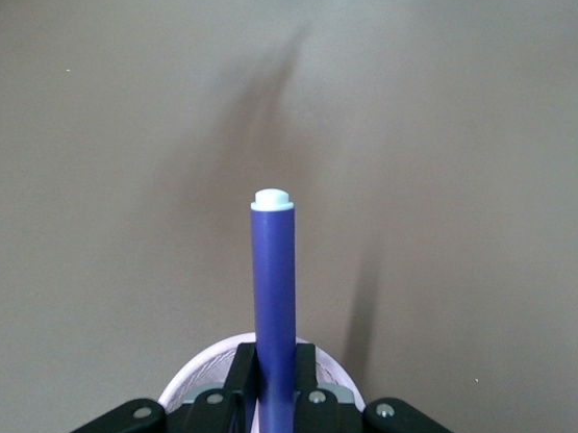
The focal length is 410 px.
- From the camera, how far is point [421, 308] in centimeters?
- It's roughly 28.4 cm from the lens.
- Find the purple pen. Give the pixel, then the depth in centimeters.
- [273, 284], 13.6 cm
